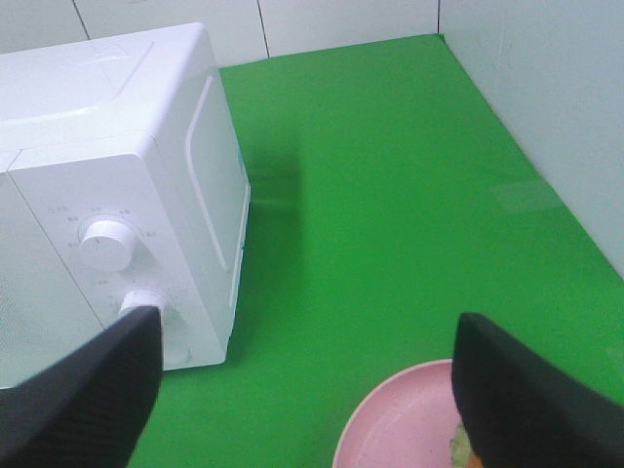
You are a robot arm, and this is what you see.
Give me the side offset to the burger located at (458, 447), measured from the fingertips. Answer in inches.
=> About 4.0 inches right, I think.
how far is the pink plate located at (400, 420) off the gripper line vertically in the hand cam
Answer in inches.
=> Should be 8.1 inches down.
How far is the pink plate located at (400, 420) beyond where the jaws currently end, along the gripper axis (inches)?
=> 8.0 inches forward.
